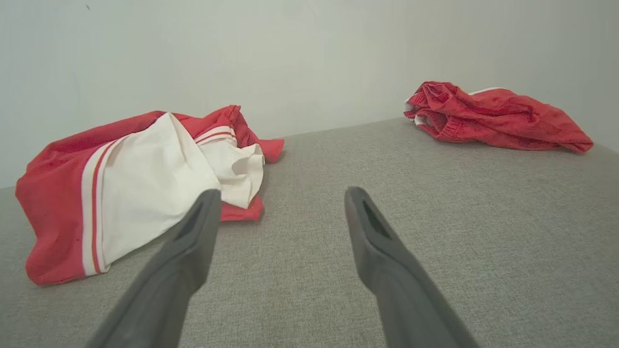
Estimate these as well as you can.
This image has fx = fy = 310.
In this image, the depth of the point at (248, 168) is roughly 31.0 centimeters.
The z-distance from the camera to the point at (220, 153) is 31.4 centimeters.
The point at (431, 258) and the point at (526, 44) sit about 57.7 centimeters from each other.
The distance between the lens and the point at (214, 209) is 9.9 centimeters.
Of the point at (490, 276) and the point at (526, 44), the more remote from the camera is the point at (526, 44).
